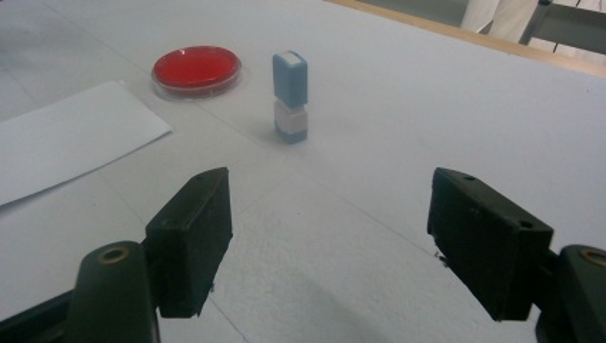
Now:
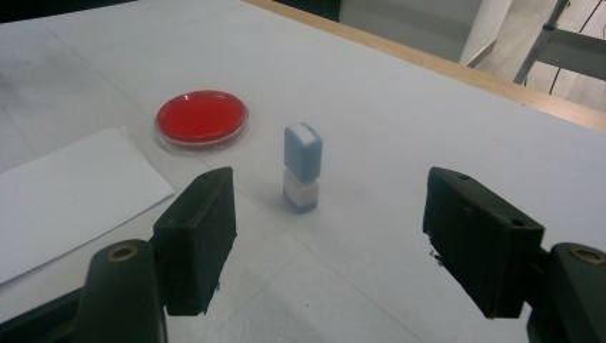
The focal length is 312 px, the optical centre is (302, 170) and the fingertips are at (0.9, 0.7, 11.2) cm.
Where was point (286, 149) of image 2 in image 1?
[275, 78]
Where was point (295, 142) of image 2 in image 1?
[282, 65]
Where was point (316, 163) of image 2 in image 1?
[303, 86]
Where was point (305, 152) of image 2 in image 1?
[291, 73]
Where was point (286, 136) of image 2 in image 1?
[274, 63]
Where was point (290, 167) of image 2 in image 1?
[280, 96]
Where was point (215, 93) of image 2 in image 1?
[209, 48]
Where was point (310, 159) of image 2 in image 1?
[297, 80]
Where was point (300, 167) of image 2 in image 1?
[288, 91]
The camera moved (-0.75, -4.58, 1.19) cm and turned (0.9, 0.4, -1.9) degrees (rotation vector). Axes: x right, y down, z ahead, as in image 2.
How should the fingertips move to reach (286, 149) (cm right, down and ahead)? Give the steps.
Same point in image 1: (275, 78)
Lens distortion: small
Without the rotation = (275, 78) rotated by (-0.9, -0.4, 1.9) degrees = (276, 82)
Parallax in y = 82 − 149 = -67 px
Pixels from centre = 82 − 170 = -88 px
Depth = (focal length × move down − pixels from centre × move ahead) / parallax = (312 × (-4.58) − (-88) × 1.19) / (-67) = (-1428.96 − (-104.72)) / (-67) = -1324.24 / (-67) = 19.8 cm
Right of the camera = (x − centre x) × depth / focal length = (286 − 302) × 19.8 / 312 = -1.0 cm
Down from the camera = (y − centre y) × depth / focal length = (149 − 170) × 19.8 / 312 = -1.3 cm
From the fingertips = (right, down, depth) − fingertips = (-1.0, -1.3, 19.8) − (0.9, 0.7, 11.2) = (-1.9, -2.0, 8.6) cm
Is that point where the fingertips would close? no
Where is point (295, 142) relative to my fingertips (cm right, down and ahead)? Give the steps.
Same point in image 1: (282, 65)
Lens distortion: small
Without the rotation = (282, 65) rotated by (-0.9, -0.4, 1.9) degrees = (283, 70)
Parallax in y = 70 − 142 = -72 px
Pixels from centre = 70 − 170 = -100 px
Depth = (focal length × move down − pixels from centre × move ahead) / parallax = (312 × (-4.58) − (-100) × 1.19) / (-72) = (-1428.96 − (-119)) / (-72) = -1309.96 / (-72) = 18.2 cm
Right of the camera = (x − centre x) × depth / focal length = (295 − 302) × 18.2 / 312 = -0.4 cm
Down from the camera = (y − centre y) × depth / focal length = (142 − 170) × 18.2 / 312 = -1.6 cm
From the fingertips = (right, down, depth) − fingertips = (-0.4, -1.6, 18.2) − (0.9, 0.7, 11.2) = (-1.3, -2.3, 7.0) cm
Is that point where the fingertips would close? no
